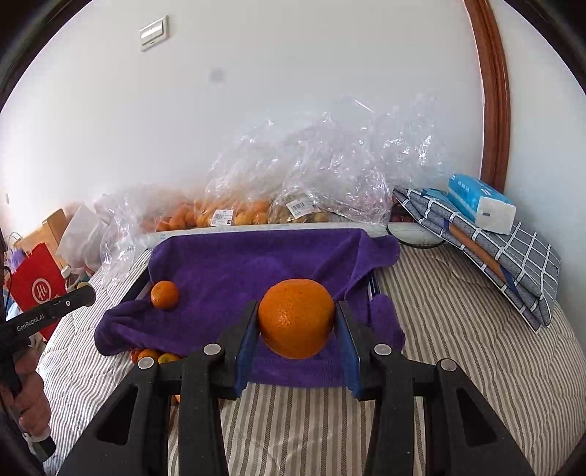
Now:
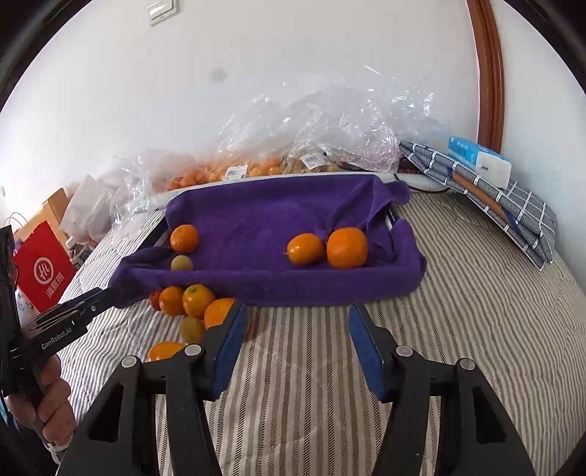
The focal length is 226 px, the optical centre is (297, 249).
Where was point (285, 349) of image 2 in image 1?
[247, 423]
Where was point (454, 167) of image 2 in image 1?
[452, 219]
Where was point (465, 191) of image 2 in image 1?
[462, 246]
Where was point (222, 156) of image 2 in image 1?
[211, 196]
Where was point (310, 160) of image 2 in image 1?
[296, 207]
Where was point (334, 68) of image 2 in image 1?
[327, 100]
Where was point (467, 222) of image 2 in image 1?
[461, 280]
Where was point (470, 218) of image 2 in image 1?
[466, 275]
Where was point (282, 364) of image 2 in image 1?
[243, 437]
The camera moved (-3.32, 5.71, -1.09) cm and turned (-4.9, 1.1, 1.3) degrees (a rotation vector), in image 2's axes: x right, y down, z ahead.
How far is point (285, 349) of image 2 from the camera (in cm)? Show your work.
Match in image 1: (247, 423)
Lens distortion: too large to triangulate
Depth ≈ 17.1 cm
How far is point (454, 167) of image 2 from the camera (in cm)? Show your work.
Match in image 1: (452, 219)
Lens distortion: too large to triangulate
Depth ≈ 26.5 cm
